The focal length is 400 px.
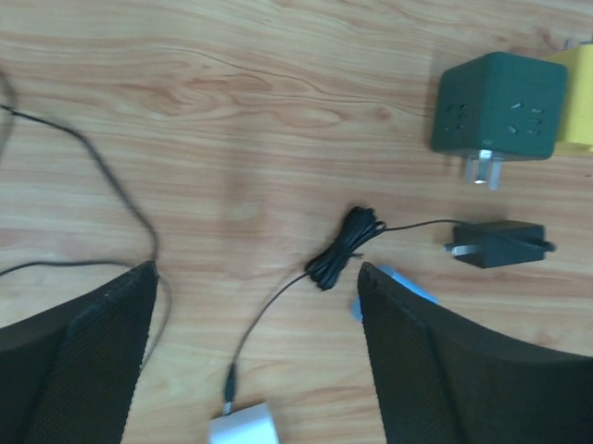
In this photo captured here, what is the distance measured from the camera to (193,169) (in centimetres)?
25.4

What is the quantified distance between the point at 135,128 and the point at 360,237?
0.16m

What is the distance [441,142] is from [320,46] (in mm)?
105

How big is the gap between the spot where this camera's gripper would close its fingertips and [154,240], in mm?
131

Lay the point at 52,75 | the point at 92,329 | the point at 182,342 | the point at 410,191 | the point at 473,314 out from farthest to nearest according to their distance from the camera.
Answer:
the point at 473,314 → the point at 410,191 → the point at 182,342 → the point at 52,75 → the point at 92,329

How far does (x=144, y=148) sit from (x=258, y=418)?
192mm

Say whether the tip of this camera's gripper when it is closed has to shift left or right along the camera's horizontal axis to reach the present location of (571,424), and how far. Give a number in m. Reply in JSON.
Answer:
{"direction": "right", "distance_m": 0.049}

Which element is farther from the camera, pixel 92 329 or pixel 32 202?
pixel 32 202

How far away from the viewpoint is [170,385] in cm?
26.8

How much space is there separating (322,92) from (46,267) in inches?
8.33

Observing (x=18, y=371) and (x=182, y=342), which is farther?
(x=182, y=342)

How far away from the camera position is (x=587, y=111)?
25.1 centimetres

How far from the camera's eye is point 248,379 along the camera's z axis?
0.923 feet

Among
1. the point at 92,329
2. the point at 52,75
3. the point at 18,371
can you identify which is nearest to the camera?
the point at 18,371

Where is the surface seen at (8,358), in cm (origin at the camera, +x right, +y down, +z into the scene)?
(-5.0, 2.4, 6.6)

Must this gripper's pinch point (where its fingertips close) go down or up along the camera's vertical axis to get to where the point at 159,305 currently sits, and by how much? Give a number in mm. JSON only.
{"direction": "down", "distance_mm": 37}

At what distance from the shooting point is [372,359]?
0.434ft

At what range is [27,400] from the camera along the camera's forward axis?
71mm

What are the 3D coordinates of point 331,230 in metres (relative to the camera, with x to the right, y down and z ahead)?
(0.024, 0.006, 0.283)

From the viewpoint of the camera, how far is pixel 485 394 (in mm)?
63

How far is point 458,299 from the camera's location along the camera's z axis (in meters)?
0.32

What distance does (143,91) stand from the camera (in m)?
0.24

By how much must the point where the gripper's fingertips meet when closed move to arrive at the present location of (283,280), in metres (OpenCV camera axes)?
(0.006, 0.022, 0.130)

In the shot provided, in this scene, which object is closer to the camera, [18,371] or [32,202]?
[18,371]

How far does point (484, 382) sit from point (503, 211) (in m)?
0.28

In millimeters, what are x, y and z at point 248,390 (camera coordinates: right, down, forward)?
(-34, 120, 282)

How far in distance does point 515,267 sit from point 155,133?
0.29 metres
